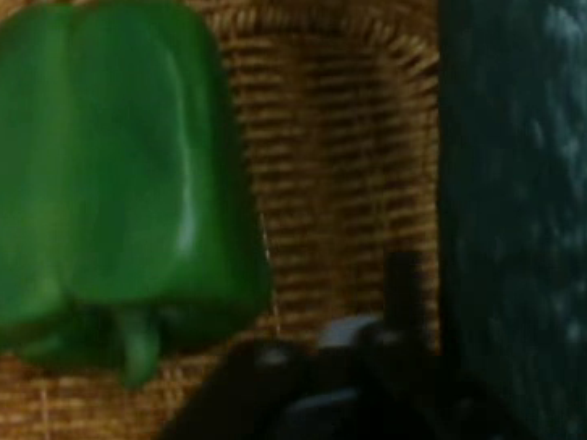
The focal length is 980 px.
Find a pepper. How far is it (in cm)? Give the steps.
Location: (92, 180)
Edge pixels: (49, 3), (133, 385)
Apparent size = sqrt((133 - 49)**2 + (385 - 3)**2) = 391 px
True size ~ 9.1 cm
Depth = focal length * true size / apparent size = 980 * 9.1 / 391 = 22.8 cm
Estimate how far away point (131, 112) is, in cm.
21.7
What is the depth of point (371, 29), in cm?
27.2
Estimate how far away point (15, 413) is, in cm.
25.9
